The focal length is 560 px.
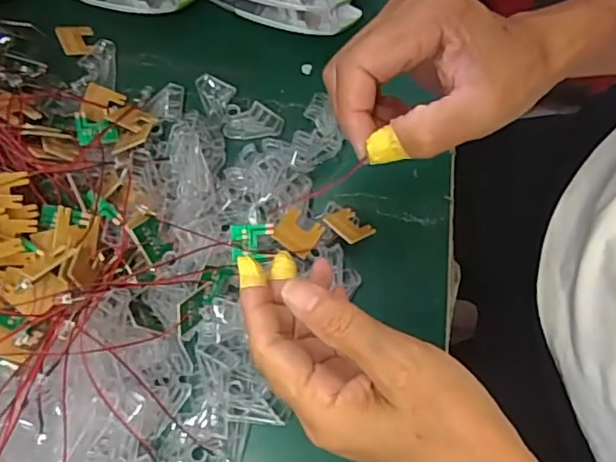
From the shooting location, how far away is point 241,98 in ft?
1.264

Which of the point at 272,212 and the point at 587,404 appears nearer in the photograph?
the point at 272,212

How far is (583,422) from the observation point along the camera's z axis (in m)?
0.420

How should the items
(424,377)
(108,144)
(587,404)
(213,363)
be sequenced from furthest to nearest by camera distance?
(587,404) → (108,144) → (213,363) → (424,377)

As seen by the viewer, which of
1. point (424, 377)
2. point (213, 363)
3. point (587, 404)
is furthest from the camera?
point (587, 404)

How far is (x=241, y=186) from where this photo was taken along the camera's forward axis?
0.354m

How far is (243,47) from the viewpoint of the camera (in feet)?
1.313

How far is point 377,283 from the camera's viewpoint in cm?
34.9

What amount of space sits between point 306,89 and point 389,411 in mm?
246

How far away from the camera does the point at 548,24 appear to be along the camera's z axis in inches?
10.78

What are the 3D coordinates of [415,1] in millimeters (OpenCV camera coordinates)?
(46, -98, 238)

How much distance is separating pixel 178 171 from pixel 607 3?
0.254 meters

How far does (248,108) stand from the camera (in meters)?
0.378

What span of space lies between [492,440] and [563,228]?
277 millimetres

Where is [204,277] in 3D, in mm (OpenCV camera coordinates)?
(-59, 27, 321)

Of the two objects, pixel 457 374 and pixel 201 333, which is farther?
pixel 201 333

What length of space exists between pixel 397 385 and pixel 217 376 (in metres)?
0.130

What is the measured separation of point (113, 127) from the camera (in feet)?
1.166

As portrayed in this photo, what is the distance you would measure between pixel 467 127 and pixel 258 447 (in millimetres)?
211

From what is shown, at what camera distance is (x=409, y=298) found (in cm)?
34.5

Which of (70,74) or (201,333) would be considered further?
(70,74)

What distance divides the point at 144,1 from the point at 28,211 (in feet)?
0.583

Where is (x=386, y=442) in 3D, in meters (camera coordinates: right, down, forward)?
(0.031, 0.085, 0.225)
